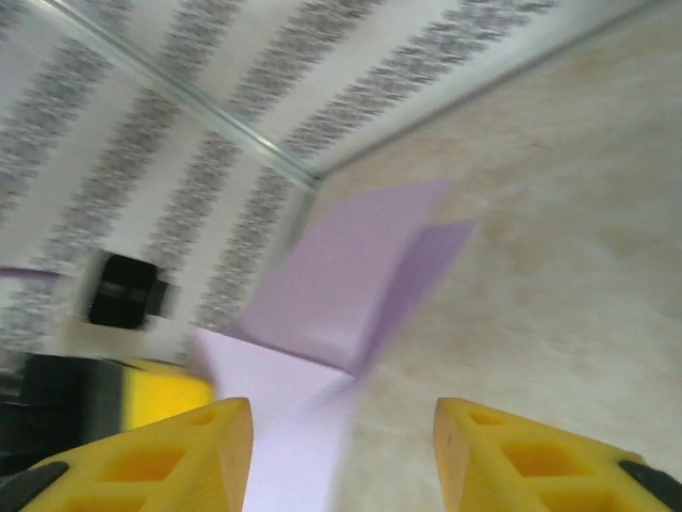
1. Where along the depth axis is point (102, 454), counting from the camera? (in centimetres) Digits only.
6.7
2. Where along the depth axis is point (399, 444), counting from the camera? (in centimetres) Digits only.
39.7
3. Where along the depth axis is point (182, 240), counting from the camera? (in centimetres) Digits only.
79.6
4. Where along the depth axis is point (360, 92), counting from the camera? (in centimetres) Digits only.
68.4
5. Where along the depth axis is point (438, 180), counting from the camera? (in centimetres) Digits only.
54.6
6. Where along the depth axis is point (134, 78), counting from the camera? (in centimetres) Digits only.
78.2
